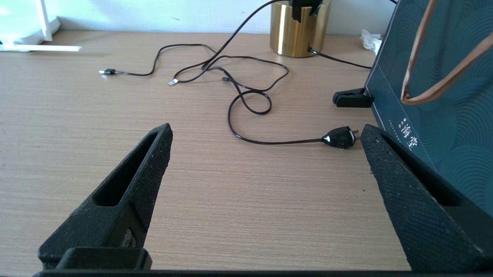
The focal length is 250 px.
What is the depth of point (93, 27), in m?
0.638
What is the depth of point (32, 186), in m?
0.323
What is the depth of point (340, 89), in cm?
44.8
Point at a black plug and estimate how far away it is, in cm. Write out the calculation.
Position in the image: (339, 137)
Edge pixels: (327, 133), (355, 140)
Apparent span = √((355 - 327)² + (140 - 133)²) = 29 px
Actual span ≈ 4.0 cm
Depth = focal length × actual span / apparent span = 250 × 4.0 / 29 = 34.5 cm
